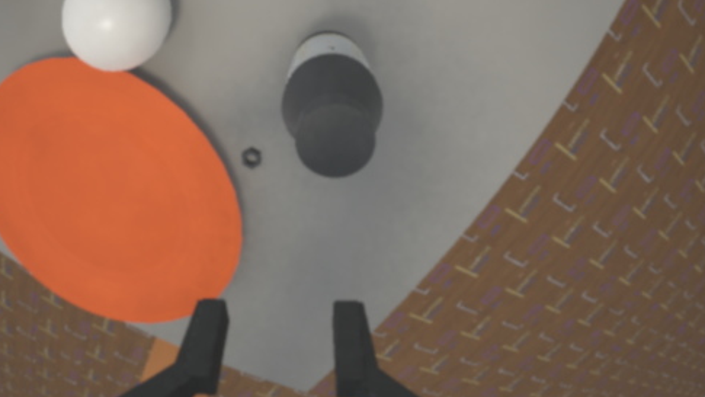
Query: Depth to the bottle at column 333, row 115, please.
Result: It's about 149 mm away.
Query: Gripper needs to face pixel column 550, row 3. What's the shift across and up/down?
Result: Move the gripper 175 mm to the right and 86 mm up.
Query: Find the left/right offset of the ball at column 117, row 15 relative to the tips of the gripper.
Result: About 90 mm to the left.
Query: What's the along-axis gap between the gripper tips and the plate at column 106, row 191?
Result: Something like 166 mm.
